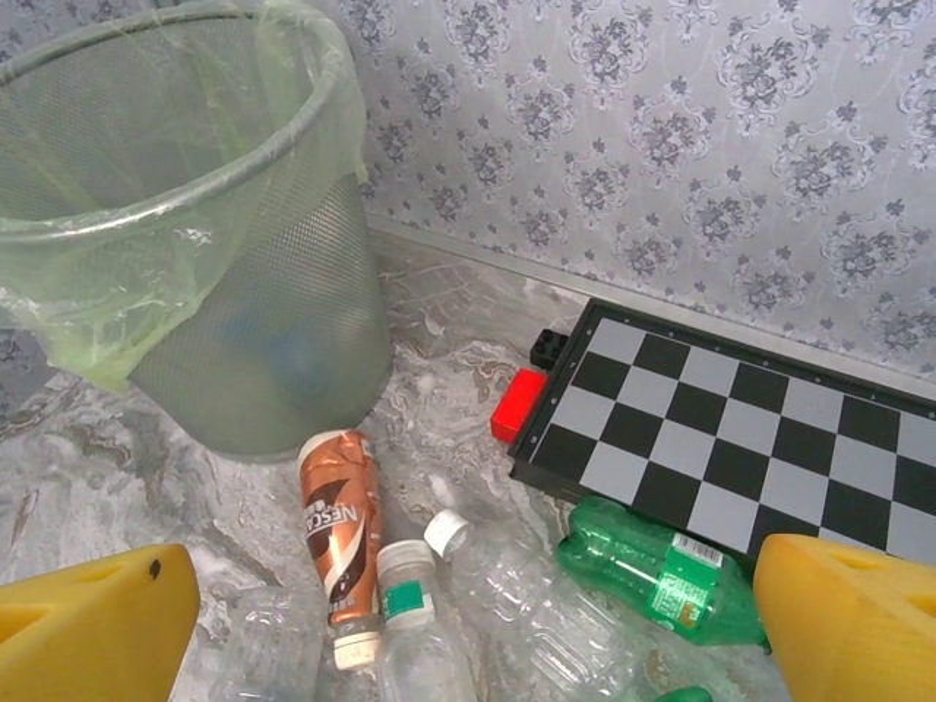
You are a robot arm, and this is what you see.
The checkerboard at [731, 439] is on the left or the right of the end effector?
right
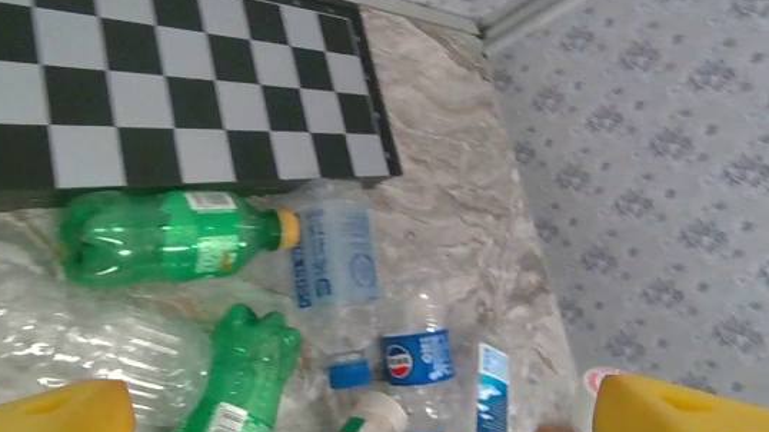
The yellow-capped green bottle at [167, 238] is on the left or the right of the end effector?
left
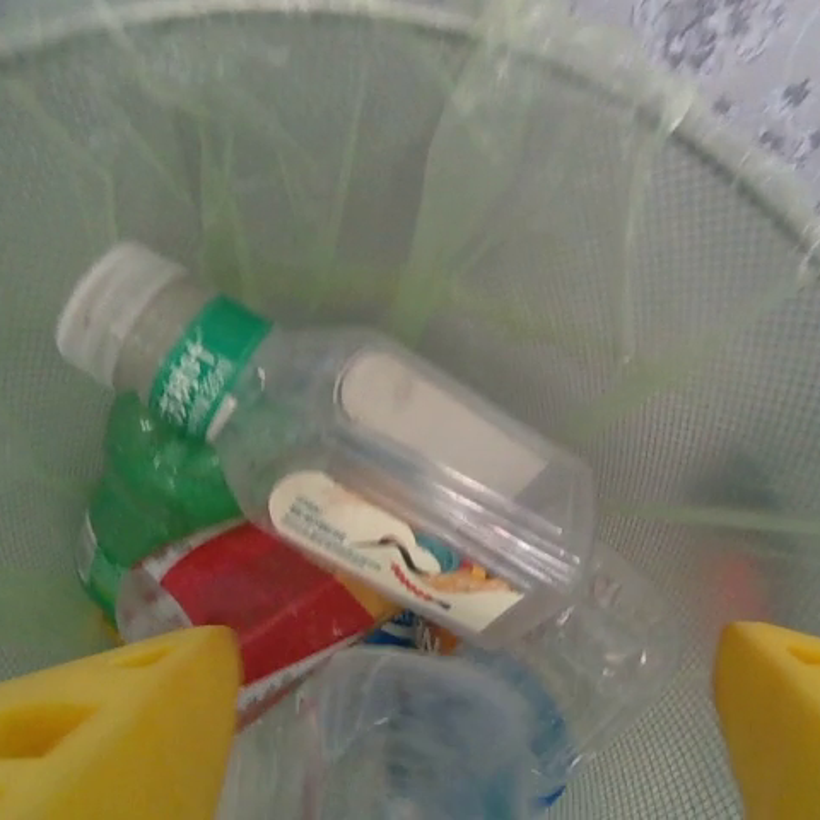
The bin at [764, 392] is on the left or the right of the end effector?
right
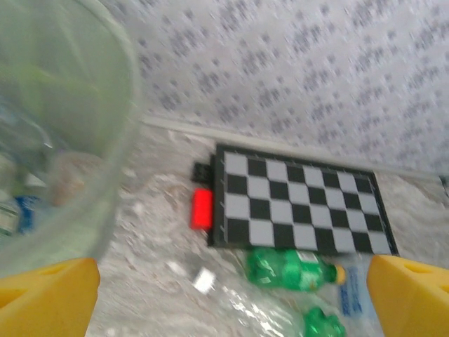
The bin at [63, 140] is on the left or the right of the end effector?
left
